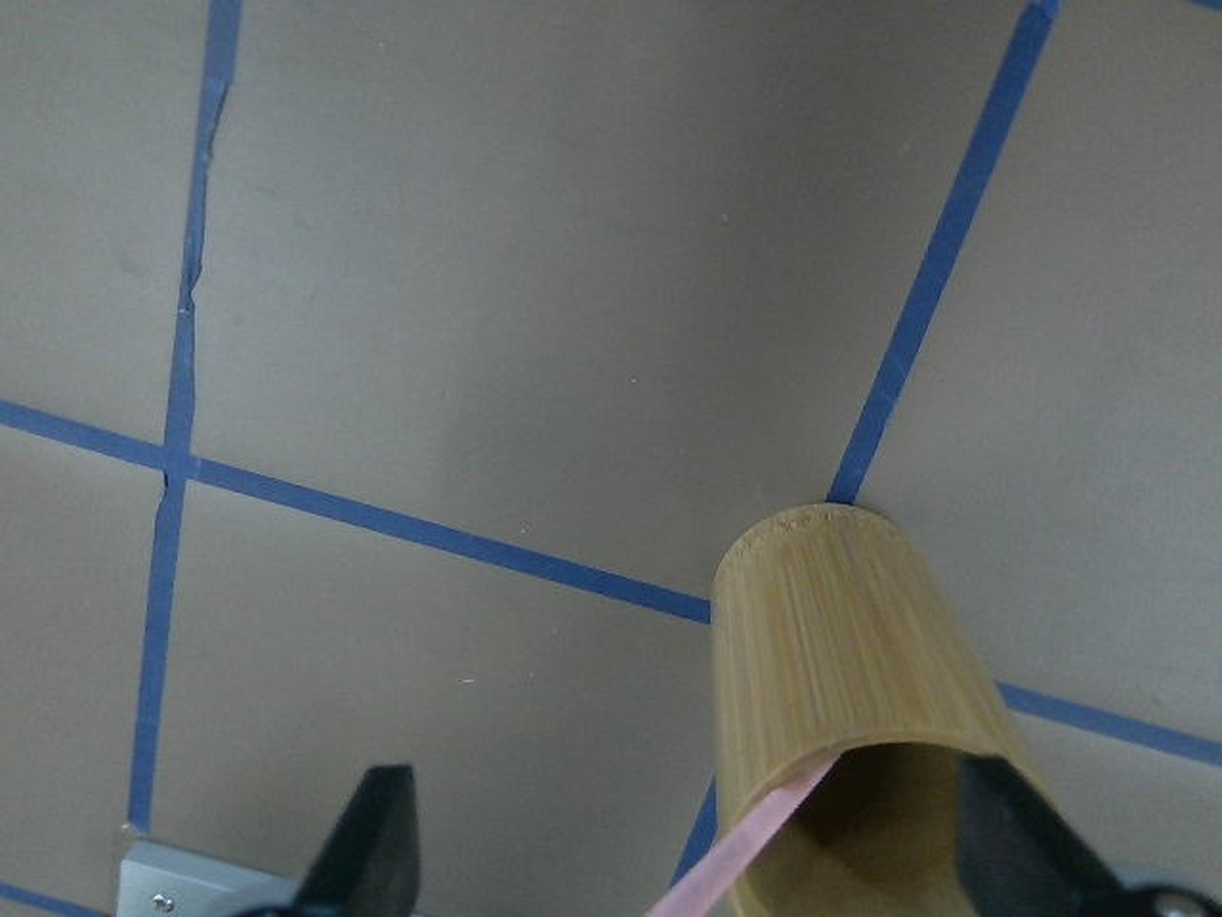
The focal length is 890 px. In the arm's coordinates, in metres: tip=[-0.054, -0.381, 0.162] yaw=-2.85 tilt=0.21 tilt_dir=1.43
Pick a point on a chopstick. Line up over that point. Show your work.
Chopstick: pixel (736, 862)
Spot straight below the gripper: (687, 485)
Gap right in the image ≈ 0.010 m
Gap up in the image ≈ -0.025 m
Image right, in the arm's axes = (cos(yaw), sin(yaw)) = (cos(-2.85), sin(-2.85)) = (-0.958, -0.287)
Image up, in the arm's axes = (-sin(yaw), cos(yaw)) = (0.287, -0.958)
Move = gap right · image right + gap up · image up = 0.010 · (-0.958, -0.287) + (-0.025) · (0.287, -0.958) = (-0.017, 0.021) m
Target = tip + move = (-0.054, -0.381) + (-0.017, 0.021) = (-0.071, -0.360) m
Length of the move = √((-0.017)² + 0.021²) = 0.027 m
Lined up before the move (within 0.02 m)? 0.027 ≥ 0.02, so no
